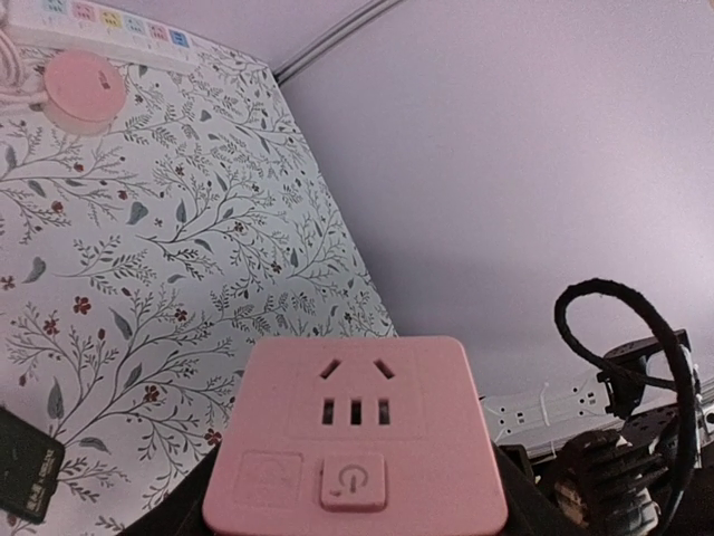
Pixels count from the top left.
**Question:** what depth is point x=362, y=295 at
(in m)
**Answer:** Somewhere near 0.684m.

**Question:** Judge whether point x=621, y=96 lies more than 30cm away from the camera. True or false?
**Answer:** true

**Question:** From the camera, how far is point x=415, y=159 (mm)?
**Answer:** Around 738mm.

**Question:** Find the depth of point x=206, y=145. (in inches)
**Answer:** Roughly 19.0in.

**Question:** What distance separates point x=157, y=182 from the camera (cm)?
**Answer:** 38.5cm from the camera.

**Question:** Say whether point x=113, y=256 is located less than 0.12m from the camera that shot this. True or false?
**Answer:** false

